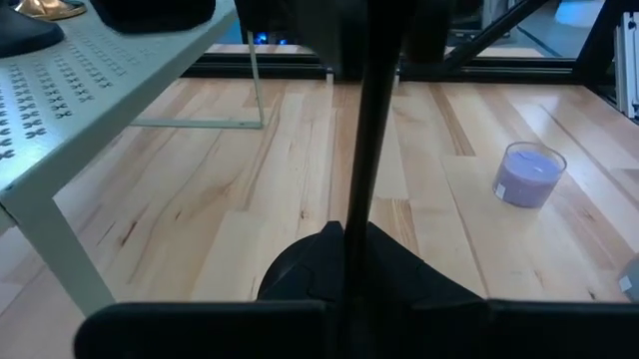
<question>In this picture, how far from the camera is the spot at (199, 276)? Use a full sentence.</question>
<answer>The range from the camera to the spot at (199, 276) is 25.6 cm.</answer>
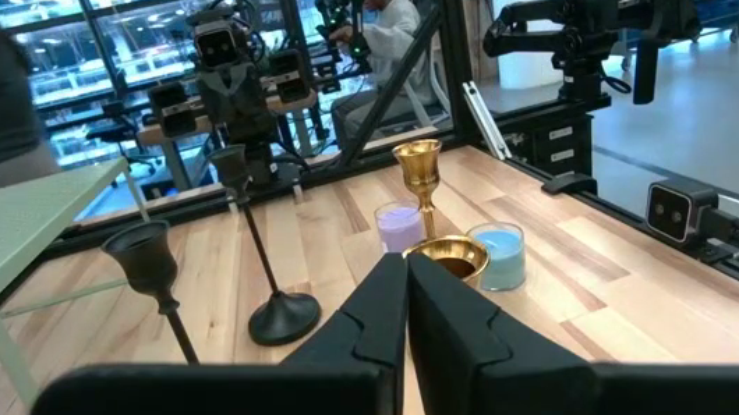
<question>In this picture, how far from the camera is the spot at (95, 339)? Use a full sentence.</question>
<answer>The range from the camera to the spot at (95, 339) is 47.0 cm.</answer>
